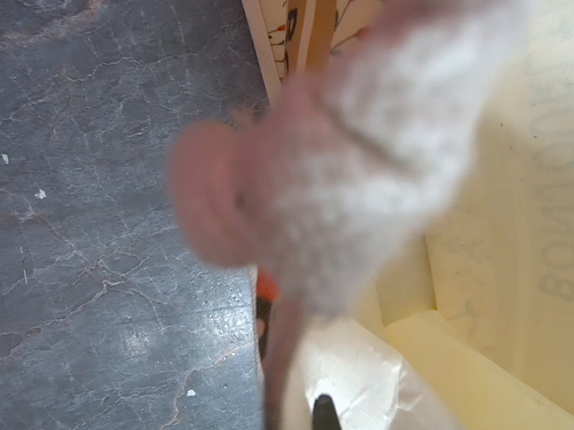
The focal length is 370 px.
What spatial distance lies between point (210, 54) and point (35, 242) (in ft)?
0.566

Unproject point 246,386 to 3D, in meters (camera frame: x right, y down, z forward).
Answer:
(-0.034, 0.136, 0.324)

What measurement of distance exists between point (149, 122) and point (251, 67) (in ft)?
0.263

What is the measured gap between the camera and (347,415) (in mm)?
107

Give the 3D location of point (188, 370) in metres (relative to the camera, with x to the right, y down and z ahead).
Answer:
(-0.079, 0.118, 0.311)

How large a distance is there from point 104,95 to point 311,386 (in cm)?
23.6

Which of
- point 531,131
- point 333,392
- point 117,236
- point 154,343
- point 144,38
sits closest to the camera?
point 333,392

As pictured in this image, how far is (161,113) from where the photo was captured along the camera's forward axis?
0.868 ft

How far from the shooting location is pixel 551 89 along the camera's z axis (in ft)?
0.669

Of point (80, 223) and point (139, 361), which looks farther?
point (139, 361)

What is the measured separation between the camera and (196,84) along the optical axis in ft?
0.866

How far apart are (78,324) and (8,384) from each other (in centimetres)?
6.5

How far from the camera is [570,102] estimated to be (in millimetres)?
200

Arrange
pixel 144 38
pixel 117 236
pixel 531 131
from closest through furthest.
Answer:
pixel 531 131 → pixel 144 38 → pixel 117 236

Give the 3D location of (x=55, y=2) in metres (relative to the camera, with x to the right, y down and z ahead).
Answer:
(-0.145, -0.126, 0.240)

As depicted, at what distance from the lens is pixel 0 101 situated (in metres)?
0.247

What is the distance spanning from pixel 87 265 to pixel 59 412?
0.375 feet

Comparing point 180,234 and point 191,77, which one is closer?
point 191,77

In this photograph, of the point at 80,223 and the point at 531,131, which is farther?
the point at 80,223

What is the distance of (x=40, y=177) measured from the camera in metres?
0.261

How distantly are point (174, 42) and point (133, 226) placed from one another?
0.409ft

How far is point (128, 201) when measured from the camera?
10.79 inches

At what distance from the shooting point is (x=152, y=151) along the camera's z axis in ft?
0.884
